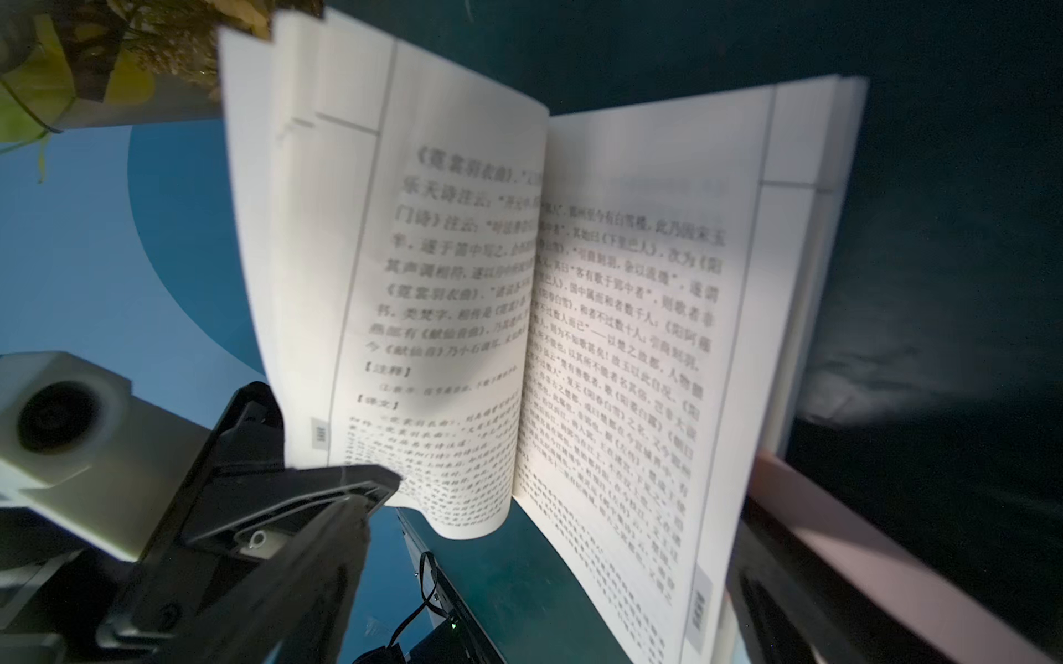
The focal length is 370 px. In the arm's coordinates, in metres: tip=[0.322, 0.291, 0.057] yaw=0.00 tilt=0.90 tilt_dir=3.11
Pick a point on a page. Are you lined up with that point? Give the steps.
Page: pixel (677, 201)
Spot straight below the gripper: (643, 461)
Offset right in the picture ≈ -0.005 m, after correcting for the viewing angle (in raw pixels, the point is right of the landing spot)
Offset up in the picture ≈ 0.072 m
Picture right, in the arm's axes = (cos(yaw), sin(yaw)) = (cos(0.00), sin(0.00)) = (1.000, 0.000)
Picture up, in the arm's axes = (-sin(yaw), cos(yaw)) = (0.000, 1.000)
Move = offset right × picture right + offset up × picture up = -0.005 × (1.000, 0.000) + 0.072 × (0.000, 1.000) = (-0.005, 0.072) m
Goal = tip + move = (0.322, 0.291) + (-0.005, 0.072) = (0.317, 0.363) m
Length of the move = √((-0.005)² + 0.072²) = 0.072 m
Lined up (within 0.02 m)? 0.072 ≥ 0.02, so no
